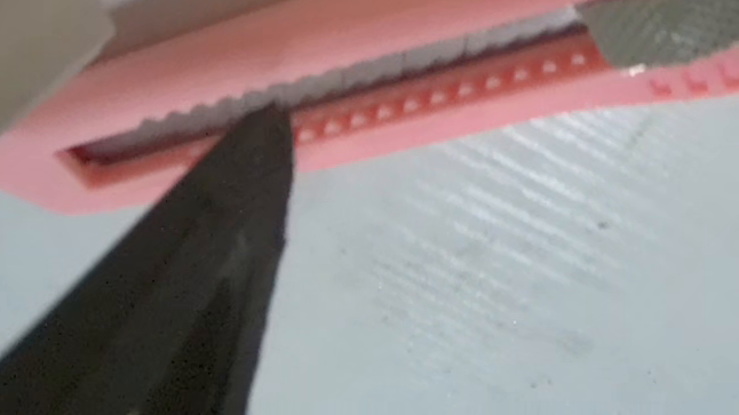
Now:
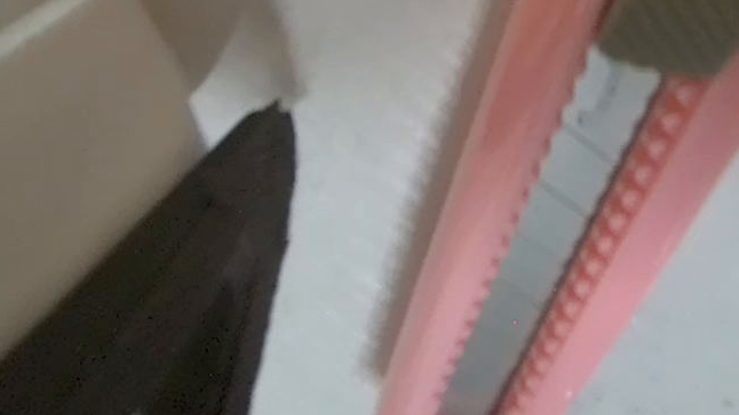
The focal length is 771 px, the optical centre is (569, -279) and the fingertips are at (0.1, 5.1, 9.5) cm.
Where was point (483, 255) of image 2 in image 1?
[335, 61]
